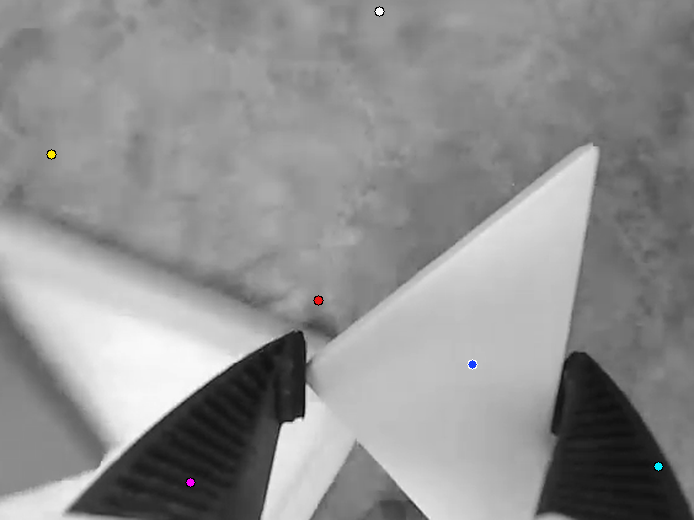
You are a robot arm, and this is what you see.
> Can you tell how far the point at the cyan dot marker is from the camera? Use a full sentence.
From the look of it, the point at the cyan dot marker is 9.0 centimeters from the camera.
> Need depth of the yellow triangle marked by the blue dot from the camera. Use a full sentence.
From the viewpoint of this photo, the yellow triangle marked by the blue dot is 11.6 centimeters away.
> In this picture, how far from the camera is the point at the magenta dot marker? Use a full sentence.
Along the camera's viewing axis, the point at the magenta dot marker is 8.3 centimeters out.
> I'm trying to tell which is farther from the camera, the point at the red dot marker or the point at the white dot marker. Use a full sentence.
Between the point at the red dot marker and the point at the white dot marker, the one lying at greater depth is the point at the red dot marker.
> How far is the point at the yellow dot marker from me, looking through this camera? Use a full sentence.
The camera sees the point at the yellow dot marker at a depth of 13.4 centimeters.
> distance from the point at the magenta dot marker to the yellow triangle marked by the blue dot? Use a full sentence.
The distance from the point at the magenta dot marker to the yellow triangle marked by the blue dot is 6.1 centimeters.
